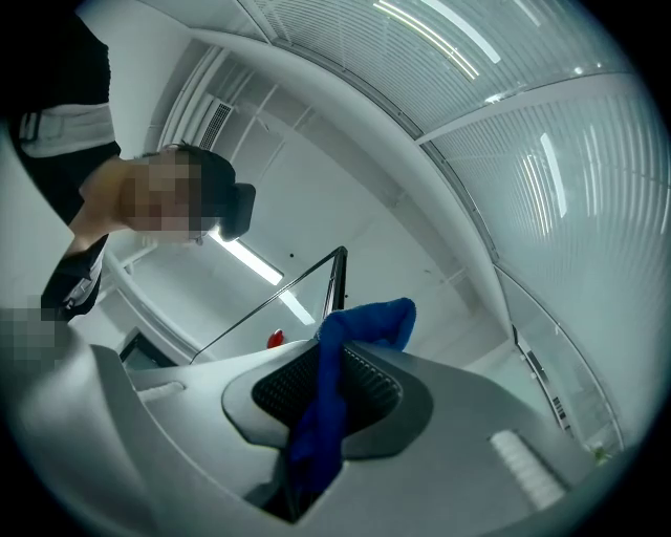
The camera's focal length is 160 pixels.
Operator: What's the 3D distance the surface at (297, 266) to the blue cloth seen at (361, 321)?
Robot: approx. 217 cm
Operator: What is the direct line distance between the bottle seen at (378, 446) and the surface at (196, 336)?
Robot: I don't see a bottle.
